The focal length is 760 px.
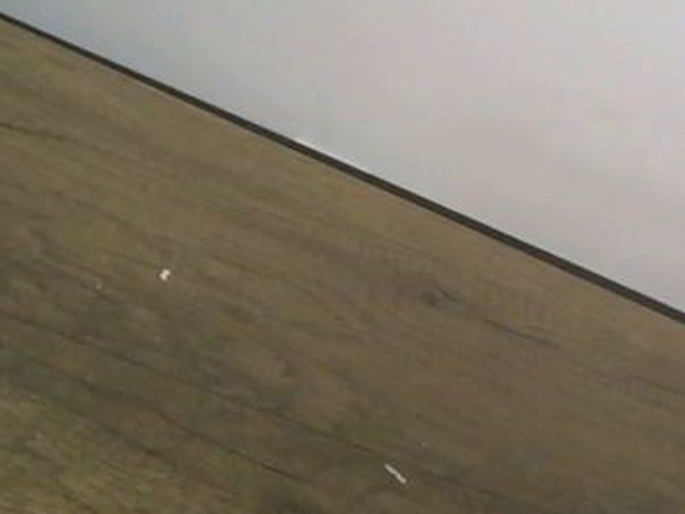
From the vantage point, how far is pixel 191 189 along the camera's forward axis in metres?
0.527

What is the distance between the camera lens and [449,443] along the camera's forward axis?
447mm

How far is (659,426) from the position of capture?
50.9cm

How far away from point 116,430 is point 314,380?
114 millimetres

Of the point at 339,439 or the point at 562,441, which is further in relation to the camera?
the point at 562,441

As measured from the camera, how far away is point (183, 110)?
1.913ft

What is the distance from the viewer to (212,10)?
57.1 centimetres

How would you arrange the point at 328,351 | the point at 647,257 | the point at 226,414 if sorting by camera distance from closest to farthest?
1. the point at 226,414
2. the point at 328,351
3. the point at 647,257

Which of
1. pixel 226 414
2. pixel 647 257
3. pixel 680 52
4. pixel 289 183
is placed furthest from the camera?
pixel 647 257

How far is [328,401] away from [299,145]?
256mm

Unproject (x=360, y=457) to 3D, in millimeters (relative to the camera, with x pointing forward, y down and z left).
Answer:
(422, 113, -10)

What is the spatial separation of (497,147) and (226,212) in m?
0.212

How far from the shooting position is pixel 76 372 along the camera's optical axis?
40.8 cm

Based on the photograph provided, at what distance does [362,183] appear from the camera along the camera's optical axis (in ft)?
1.936

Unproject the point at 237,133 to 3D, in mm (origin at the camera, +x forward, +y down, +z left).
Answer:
(583, -91, 76)

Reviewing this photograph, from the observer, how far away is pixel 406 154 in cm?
60.6

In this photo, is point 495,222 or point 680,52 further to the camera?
point 495,222

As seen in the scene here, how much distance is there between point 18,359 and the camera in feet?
1.325

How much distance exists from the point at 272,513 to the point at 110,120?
30.4cm

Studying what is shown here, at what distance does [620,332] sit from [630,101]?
6.89 inches

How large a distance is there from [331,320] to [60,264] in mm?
161

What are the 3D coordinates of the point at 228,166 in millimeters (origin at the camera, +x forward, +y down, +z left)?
(557, -64, 80)

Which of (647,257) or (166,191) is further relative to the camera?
(647,257)
